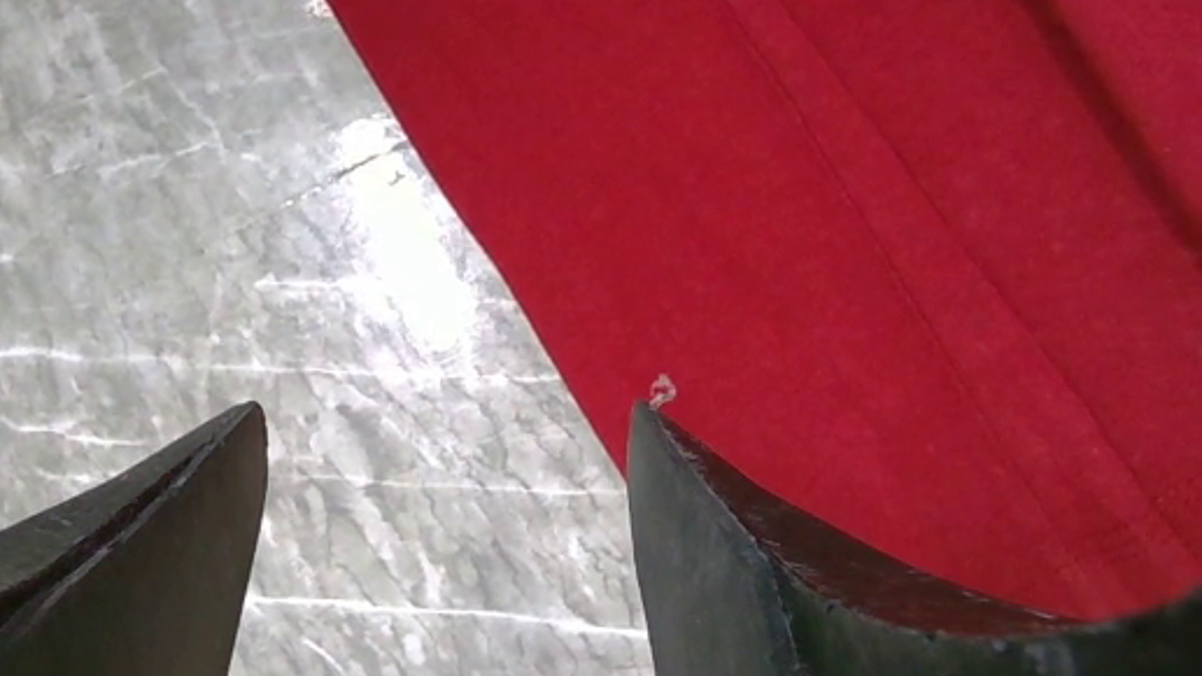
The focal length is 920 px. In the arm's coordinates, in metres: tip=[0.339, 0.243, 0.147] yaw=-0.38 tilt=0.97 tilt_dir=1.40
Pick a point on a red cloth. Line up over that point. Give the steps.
Red cloth: pixel (800, 122)
Spot straight below the gripper: (586, 403)
Gap right in the image ≈ 0.061 m
Gap up in the image ≈ 0.079 m
Image right, in the arm's axes = (cos(yaw), sin(yaw)) = (cos(-0.38), sin(-0.38)) = (0.929, -0.371)
Image up, in the arm's axes = (-sin(yaw), cos(yaw)) = (0.371, 0.929)
Move = gap right × image right + gap up × image up = 0.061 × (0.929, -0.371) + 0.079 × (0.371, 0.929) = (0.086, 0.051) m
New position = tip + move = (0.339, 0.243) + (0.086, 0.051) = (0.425, 0.294) m
Length of the move = √(0.086² + 0.051²) = 0.100 m
Lined up already (within 0.02 m)? 0.100 ≥ 0.02, so no
